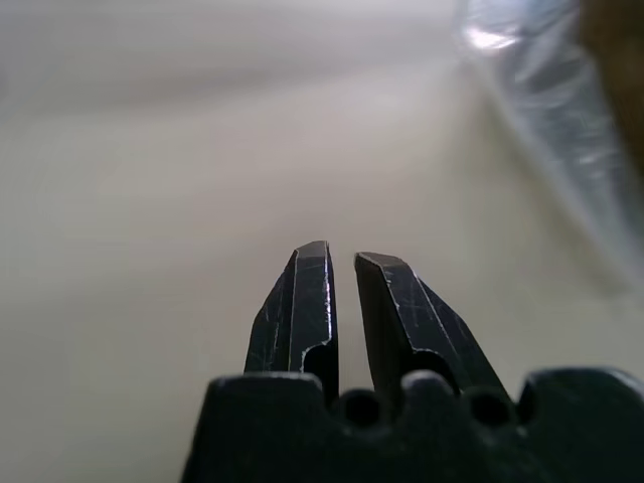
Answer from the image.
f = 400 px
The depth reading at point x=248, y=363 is 6.3 cm.
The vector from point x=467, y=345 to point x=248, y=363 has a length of 3.6 cm.
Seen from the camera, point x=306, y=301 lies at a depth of 7.2 cm.
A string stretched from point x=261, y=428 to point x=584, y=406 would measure 4.4 cm.
